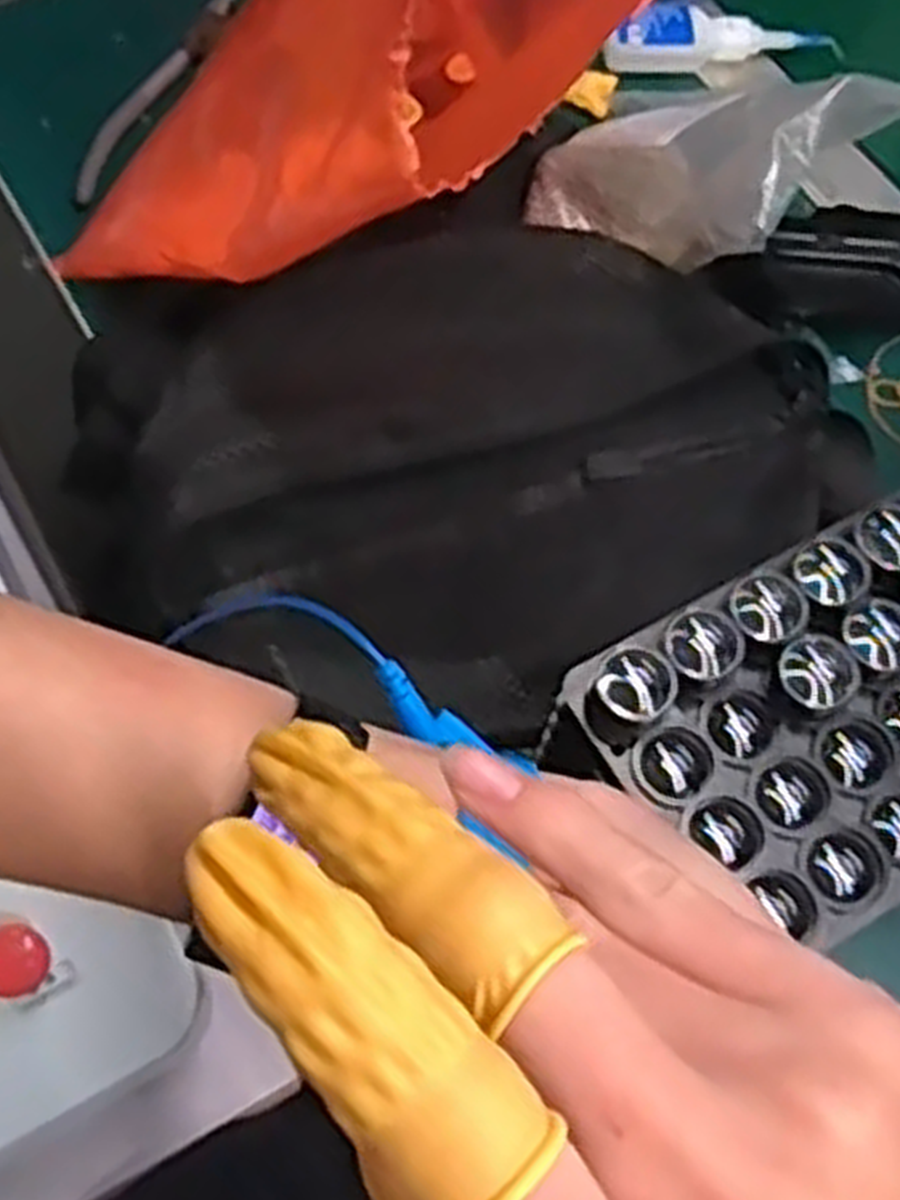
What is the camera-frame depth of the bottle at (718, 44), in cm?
67.0
